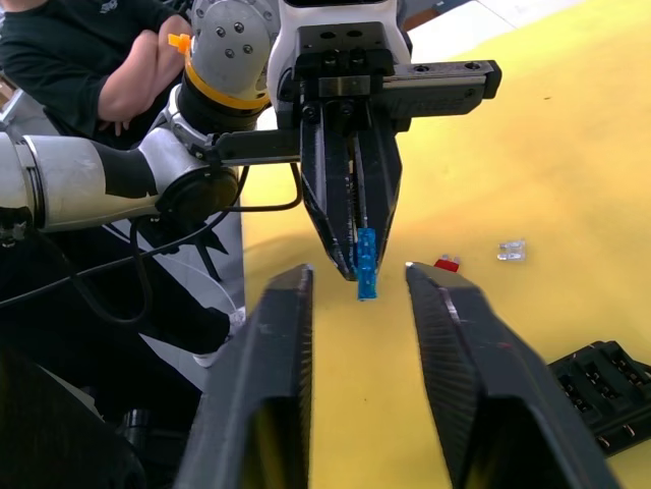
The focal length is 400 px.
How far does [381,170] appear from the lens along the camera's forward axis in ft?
0.429

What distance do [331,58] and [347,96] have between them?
0.015 metres

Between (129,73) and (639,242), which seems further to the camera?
(129,73)

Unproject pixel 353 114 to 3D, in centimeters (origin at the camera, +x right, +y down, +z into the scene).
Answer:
(0.9, -4.5, 13.9)

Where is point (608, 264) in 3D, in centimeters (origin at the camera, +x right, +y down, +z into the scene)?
(19.2, 1.4, 26.5)

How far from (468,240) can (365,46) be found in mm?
213

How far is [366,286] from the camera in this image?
4.67 inches

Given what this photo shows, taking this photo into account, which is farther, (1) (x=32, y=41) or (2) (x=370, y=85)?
(1) (x=32, y=41)

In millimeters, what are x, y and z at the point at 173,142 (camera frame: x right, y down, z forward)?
(-115, -75, 293)

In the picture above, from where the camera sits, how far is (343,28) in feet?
0.483

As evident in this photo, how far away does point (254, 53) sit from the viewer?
222 millimetres

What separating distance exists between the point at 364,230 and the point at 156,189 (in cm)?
23.5

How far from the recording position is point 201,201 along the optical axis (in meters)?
0.302

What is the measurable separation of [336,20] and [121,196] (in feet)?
0.666

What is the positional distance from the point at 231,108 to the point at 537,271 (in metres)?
0.243

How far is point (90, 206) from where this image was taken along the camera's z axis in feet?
0.891

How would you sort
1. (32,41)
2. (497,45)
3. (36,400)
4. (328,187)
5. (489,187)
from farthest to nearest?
(32,41)
(497,45)
(489,187)
(36,400)
(328,187)

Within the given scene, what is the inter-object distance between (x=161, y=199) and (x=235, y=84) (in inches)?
4.26

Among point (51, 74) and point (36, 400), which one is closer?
point (36, 400)

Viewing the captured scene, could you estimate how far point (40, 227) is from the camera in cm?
26.1

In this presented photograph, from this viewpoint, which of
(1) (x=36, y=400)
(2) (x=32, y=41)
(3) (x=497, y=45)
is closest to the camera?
(1) (x=36, y=400)

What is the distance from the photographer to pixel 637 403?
191mm

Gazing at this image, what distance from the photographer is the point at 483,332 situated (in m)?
0.066
